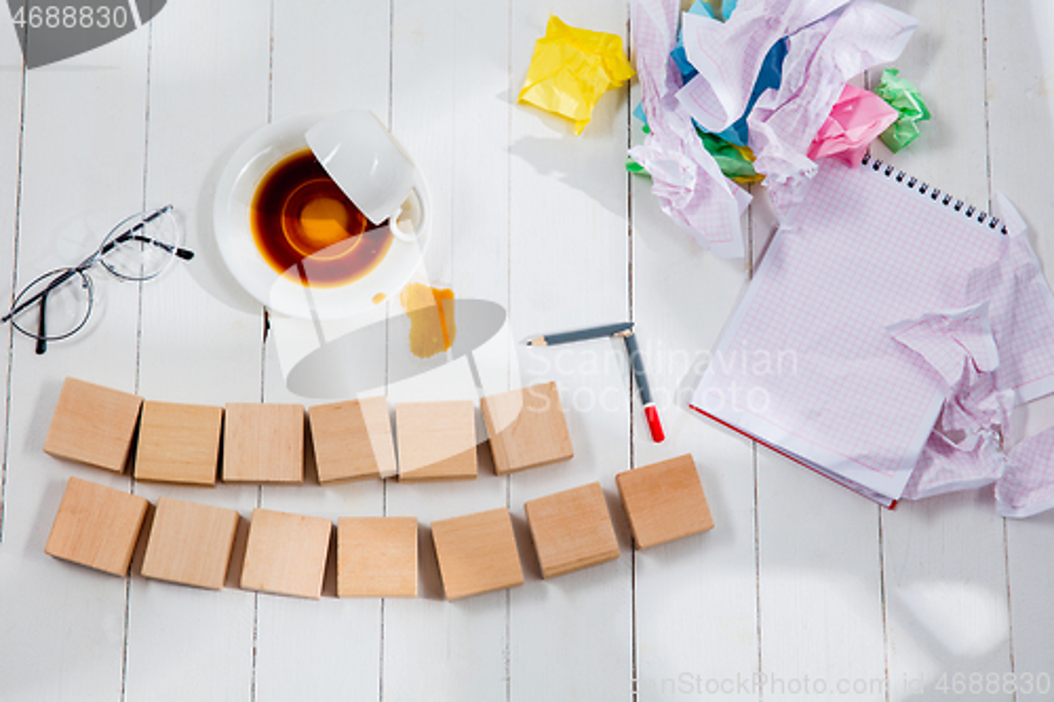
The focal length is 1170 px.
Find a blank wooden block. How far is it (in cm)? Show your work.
Position in the image: (95, 525)
Edge pixels: (51, 530), (142, 523)
Size in pixels = √((142 - 51)² + (530 - 523)²) = 91 px
Physical size ≈ 5.7 cm
Distance from the camera = focal length · physical size / size in pixels = 1170 · 5.7 / 91 = 73.3 cm
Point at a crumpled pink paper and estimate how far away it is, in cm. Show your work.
Position in the image: (962, 403)
Edge pixels: (958, 310), (962, 488)
Size in pixels = √((962 - 958)² + (488 - 310)²) = 178 px
Physical size ≈ 11.7 cm
Distance from the camera = focal length · physical size / size in pixels = 1170 · 11.7 / 178 = 76.9 cm
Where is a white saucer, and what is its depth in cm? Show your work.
Position in the image: (256, 262)
Edge pixels: (224, 167), (374, 304)
Size in pixels = √((374 - 224)² + (304 - 167)²) = 203 px
Physical size ≈ 13.0 cm
Distance from the camera = focal length · physical size / size in pixels = 1170 · 13.0 / 203 = 74.9 cm
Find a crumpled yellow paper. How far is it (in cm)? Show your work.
Position in the image: (574, 70)
Edge pixels: (521, 102), (620, 41)
Size in pixels = √((620 - 521)² + (102 - 41)²) = 116 px
Physical size ≈ 7.7 cm
Distance from the camera = focal length · physical size / size in pixels = 1170 · 7.7 / 116 = 77.7 cm
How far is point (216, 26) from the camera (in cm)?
78.7
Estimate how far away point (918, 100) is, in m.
0.786
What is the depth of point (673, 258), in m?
0.788
